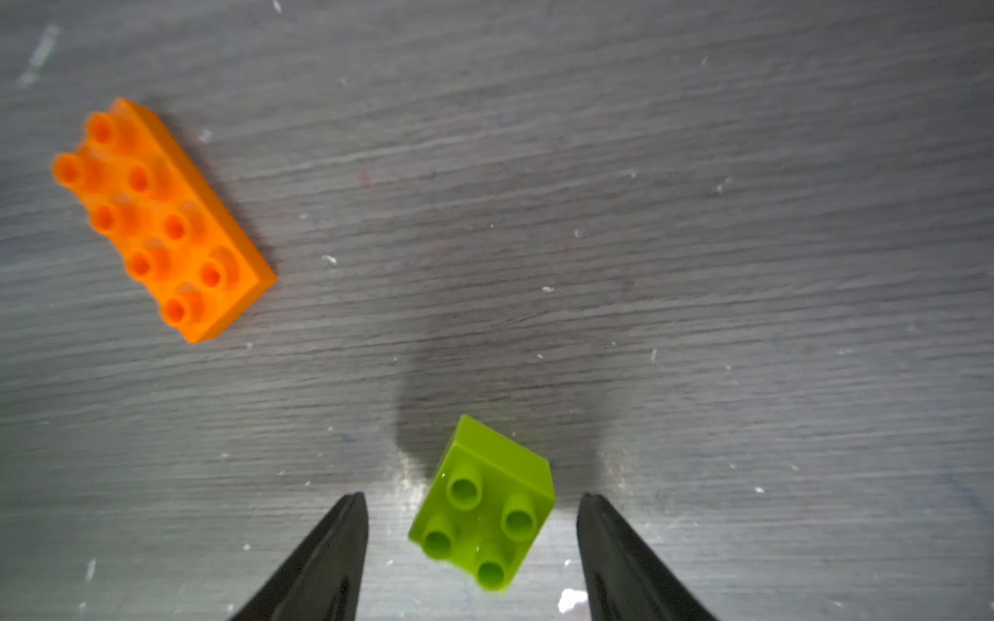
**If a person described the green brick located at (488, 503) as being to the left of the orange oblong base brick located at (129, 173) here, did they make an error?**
Yes.

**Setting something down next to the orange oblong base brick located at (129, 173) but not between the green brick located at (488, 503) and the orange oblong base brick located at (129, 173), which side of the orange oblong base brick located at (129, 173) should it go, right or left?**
Left.

